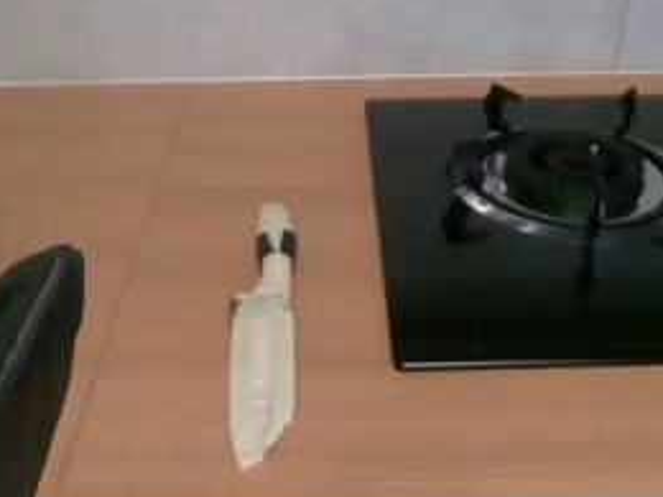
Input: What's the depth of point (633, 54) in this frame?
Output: 880mm.
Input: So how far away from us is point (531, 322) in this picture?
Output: 543mm.
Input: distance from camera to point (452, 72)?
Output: 892mm.
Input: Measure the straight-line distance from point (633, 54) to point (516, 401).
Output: 533mm.
